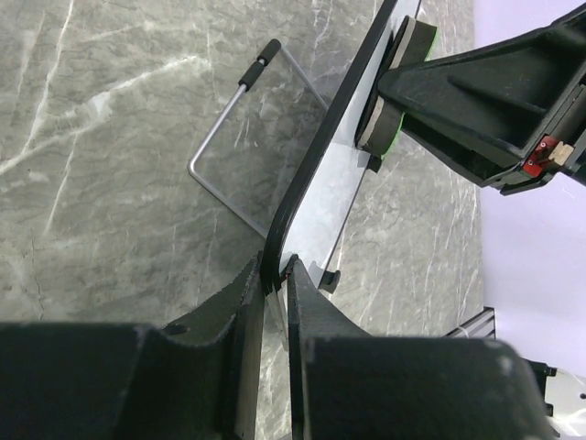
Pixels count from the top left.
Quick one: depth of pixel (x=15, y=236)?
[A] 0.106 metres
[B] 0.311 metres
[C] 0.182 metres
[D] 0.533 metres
[C] 0.182 metres
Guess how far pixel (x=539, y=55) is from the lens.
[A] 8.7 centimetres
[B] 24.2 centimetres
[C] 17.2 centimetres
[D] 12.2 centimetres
[C] 17.2 centimetres
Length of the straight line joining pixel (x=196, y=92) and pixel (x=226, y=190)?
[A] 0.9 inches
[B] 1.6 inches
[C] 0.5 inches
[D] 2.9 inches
[D] 2.9 inches
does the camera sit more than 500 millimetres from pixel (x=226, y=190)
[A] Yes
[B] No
[B] No
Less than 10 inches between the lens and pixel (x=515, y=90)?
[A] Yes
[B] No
[A] Yes
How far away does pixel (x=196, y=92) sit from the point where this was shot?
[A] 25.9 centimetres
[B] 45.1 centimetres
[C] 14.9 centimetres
[A] 25.9 centimetres
